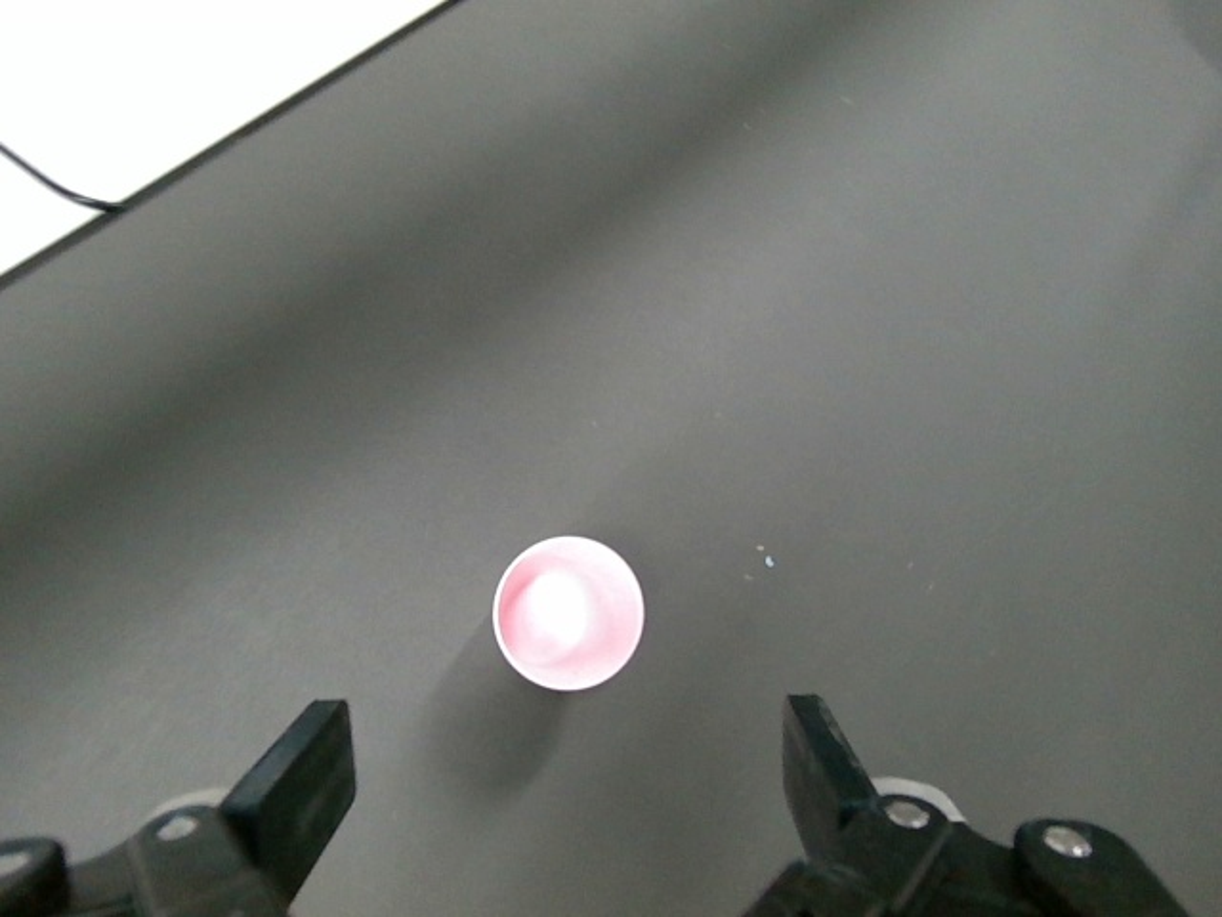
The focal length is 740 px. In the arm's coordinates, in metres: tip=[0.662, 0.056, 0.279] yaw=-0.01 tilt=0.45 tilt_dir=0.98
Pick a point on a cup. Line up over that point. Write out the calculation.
Cup: pixel (568, 612)
Spot straight below the gripper: (476, 711)
Offset right in the picture ≈ 0.043 m
Offset up in the picture ≈ 0.051 m
Picture right, in the arm's axes = (cos(yaw), sin(yaw)) = (cos(-0.01), sin(-0.01)) = (1.000, -0.010)
Picture up, in the arm's axes = (-sin(yaw), cos(yaw)) = (0.010, 1.000)
Move = offset right × picture right + offset up × picture up = 0.043 × (1.000, -0.010) + 0.051 × (0.010, 1.000) = (0.044, 0.051) m
New position = tip + move = (0.662, 0.056) + (0.044, 0.051) = (0.706, 0.107) m
Length of the move = √(0.044² + 0.051²) = 0.067 m
Lined up before the move (within 0.02 m)? 0.067 ≥ 0.02, so no
